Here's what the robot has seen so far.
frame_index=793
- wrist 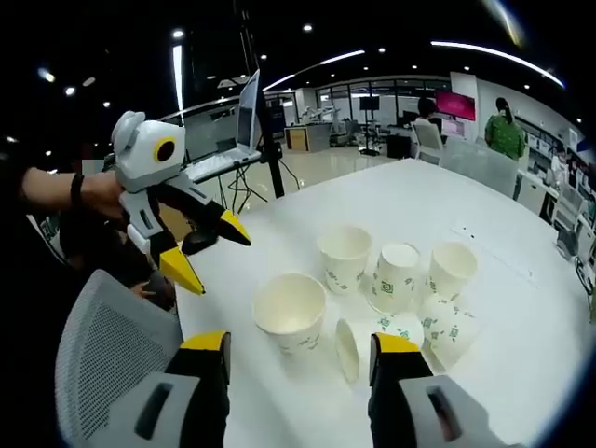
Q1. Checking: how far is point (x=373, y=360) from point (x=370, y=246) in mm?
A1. 175 mm

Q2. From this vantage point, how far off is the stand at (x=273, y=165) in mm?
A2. 655 mm

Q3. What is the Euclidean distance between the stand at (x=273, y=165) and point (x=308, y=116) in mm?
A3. 4756 mm

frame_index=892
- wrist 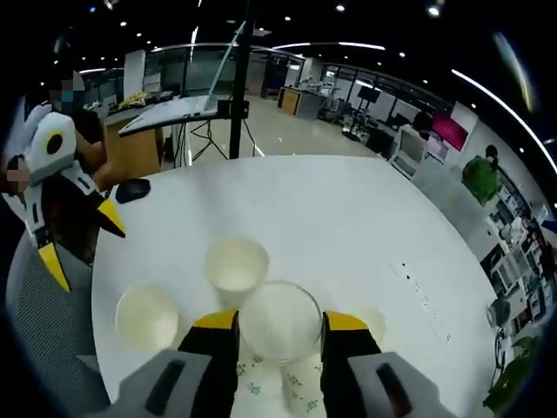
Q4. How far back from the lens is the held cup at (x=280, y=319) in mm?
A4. 95 mm

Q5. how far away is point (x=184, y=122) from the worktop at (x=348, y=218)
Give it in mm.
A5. 461 mm

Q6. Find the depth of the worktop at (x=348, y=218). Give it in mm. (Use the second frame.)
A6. 422 mm

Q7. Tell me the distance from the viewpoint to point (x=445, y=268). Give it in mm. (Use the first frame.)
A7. 188 mm

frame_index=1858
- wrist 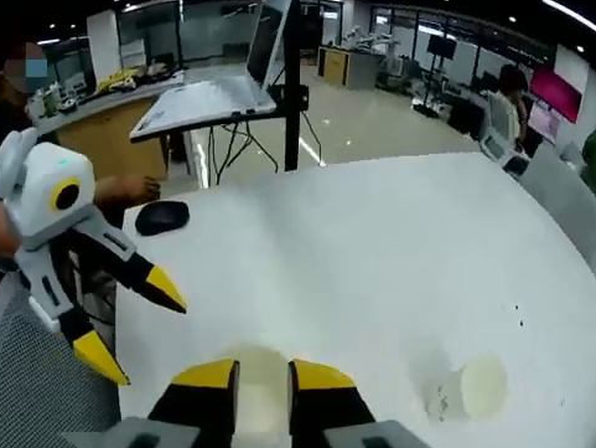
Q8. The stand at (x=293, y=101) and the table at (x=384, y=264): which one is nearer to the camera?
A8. The table

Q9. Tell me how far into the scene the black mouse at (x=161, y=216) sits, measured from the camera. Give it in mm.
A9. 395 mm

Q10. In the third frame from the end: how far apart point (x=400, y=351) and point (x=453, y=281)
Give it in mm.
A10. 177 mm

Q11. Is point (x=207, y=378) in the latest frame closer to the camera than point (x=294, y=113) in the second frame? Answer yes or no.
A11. Yes

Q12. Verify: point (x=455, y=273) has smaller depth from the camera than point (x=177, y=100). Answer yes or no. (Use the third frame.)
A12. Yes

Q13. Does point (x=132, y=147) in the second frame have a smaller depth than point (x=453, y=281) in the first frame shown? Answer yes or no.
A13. No

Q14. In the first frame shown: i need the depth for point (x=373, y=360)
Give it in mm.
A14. 80 mm

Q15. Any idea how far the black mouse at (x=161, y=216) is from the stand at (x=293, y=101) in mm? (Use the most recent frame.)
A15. 383 mm

